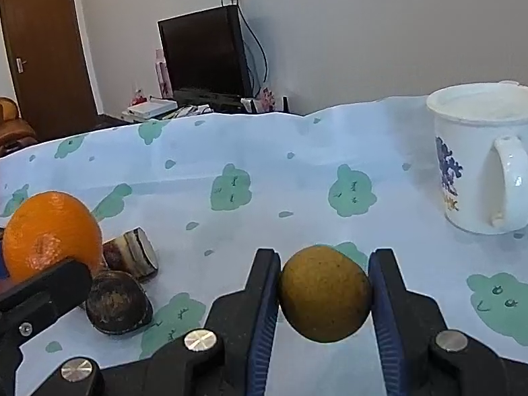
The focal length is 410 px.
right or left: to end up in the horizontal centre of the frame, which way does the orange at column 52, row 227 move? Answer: right
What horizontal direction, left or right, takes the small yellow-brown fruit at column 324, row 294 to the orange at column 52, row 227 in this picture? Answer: left
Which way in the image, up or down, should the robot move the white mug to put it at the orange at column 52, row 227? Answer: down
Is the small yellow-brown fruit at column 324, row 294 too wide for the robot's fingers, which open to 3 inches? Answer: no
